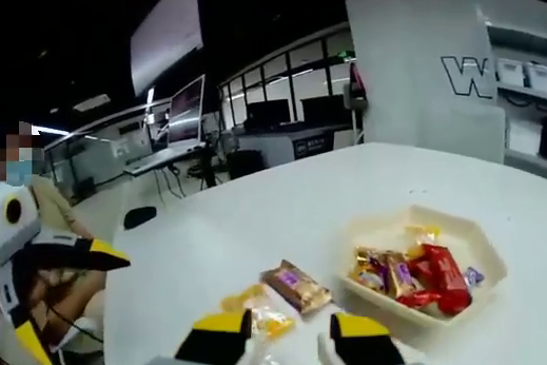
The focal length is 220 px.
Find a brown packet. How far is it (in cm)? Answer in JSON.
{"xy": [296, 286], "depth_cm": 21.7}
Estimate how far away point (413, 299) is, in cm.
15.5
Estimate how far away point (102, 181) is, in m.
4.33
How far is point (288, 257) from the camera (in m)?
0.29
